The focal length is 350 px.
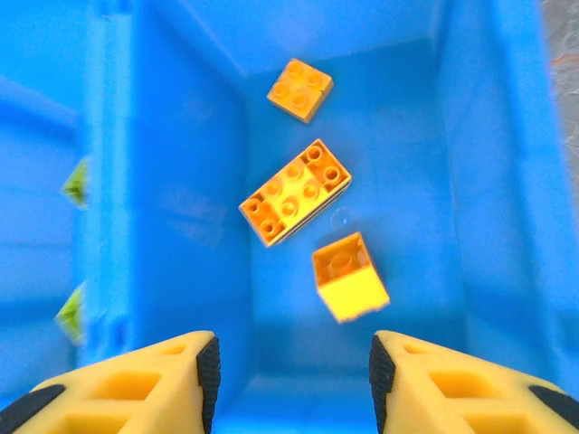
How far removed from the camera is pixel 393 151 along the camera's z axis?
21.5 cm

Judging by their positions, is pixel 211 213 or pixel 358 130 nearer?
pixel 211 213

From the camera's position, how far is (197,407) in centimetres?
7.5

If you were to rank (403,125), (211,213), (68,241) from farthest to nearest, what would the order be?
(68,241)
(403,125)
(211,213)

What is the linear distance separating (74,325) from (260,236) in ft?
0.467

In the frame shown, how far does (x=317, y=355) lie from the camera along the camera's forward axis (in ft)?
0.696

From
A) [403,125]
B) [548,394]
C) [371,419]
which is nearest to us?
[548,394]

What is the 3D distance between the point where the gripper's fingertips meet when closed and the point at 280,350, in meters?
0.134

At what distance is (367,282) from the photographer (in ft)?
0.605

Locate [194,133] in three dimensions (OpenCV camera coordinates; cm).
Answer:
(-5.1, -4.1, 18.0)

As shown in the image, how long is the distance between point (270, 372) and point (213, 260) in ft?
0.281

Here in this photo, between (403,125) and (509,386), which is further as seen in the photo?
(403,125)

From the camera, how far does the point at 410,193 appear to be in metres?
0.209

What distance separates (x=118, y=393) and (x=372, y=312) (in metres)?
0.160

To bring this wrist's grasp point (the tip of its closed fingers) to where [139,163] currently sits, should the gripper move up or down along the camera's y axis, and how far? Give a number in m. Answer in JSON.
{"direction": "up", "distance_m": 0.055}

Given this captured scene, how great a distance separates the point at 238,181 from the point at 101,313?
11.6cm

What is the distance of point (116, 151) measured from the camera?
0.138 metres

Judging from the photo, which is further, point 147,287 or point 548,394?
point 147,287

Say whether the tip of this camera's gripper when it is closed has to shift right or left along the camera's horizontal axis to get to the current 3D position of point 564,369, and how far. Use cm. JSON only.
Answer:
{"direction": "right", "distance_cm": 7.0}

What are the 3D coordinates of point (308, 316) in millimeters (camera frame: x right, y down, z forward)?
(10, 62, 216)

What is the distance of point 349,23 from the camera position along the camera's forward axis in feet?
0.664

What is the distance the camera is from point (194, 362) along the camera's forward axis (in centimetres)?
7.4

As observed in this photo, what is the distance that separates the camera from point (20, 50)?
206 mm

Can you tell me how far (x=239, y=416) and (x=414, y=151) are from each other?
174mm

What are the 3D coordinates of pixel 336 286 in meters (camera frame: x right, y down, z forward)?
(0.023, 0.038, 0.186)

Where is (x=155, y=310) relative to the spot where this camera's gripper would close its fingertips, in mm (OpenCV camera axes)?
(-54, 3, 44)

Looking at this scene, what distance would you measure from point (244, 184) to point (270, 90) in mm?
68
